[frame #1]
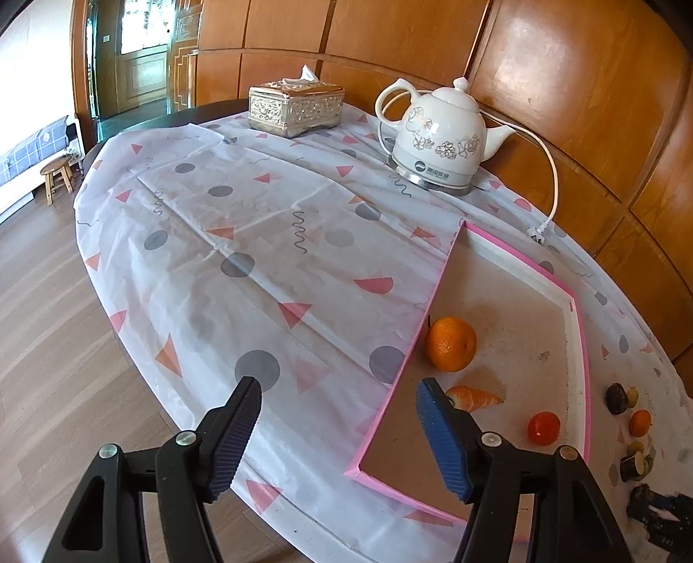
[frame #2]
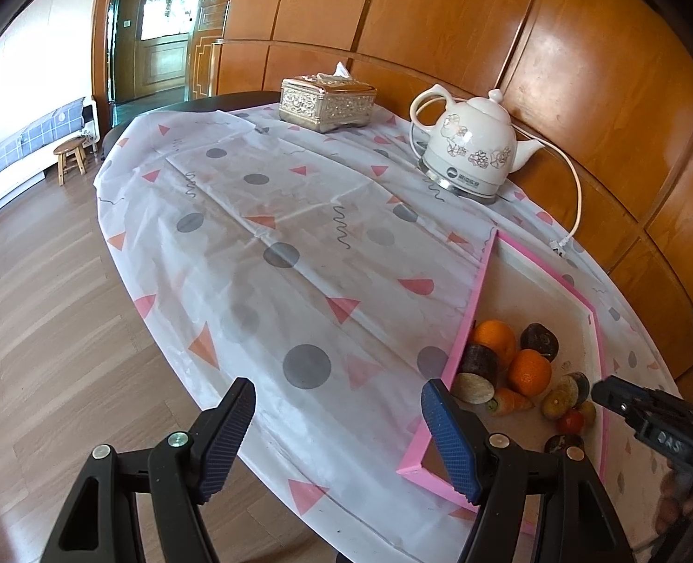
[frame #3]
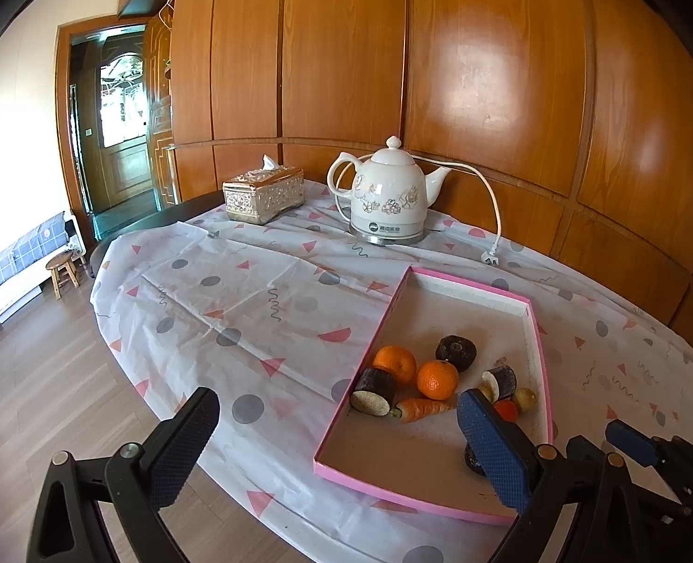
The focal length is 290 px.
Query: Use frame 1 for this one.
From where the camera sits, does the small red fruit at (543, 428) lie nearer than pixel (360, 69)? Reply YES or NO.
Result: YES
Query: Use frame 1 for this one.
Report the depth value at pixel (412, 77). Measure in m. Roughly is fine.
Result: 0.49m
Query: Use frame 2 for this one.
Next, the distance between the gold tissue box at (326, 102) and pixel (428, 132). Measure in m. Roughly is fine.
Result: 0.19m
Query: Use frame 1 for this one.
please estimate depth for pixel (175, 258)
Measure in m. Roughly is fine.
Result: 0.23m
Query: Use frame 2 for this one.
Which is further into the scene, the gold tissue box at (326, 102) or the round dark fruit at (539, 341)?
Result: the gold tissue box
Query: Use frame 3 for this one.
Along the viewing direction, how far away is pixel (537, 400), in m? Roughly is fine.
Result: 0.22m
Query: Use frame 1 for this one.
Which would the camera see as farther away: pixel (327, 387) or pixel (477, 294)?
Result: pixel (477, 294)
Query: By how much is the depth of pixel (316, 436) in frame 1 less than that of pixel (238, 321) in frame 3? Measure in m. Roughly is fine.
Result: 0.17m
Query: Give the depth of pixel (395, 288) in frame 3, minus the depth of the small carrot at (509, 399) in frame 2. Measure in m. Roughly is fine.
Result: 0.24m
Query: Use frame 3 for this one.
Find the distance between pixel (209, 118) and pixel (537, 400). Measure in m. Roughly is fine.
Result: 1.22m
